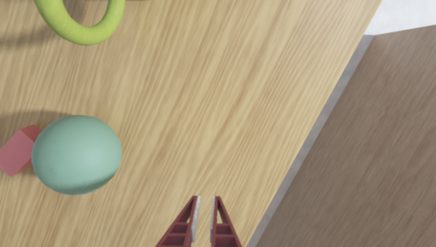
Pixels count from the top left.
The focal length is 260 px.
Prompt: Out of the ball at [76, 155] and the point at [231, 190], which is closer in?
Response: The ball at [76, 155].

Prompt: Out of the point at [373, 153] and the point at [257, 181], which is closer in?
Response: The point at [257, 181].

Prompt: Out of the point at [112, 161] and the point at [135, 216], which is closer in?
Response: The point at [112, 161].

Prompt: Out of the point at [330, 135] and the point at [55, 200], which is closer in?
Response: The point at [55, 200].

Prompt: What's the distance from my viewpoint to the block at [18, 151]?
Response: 204 millimetres.

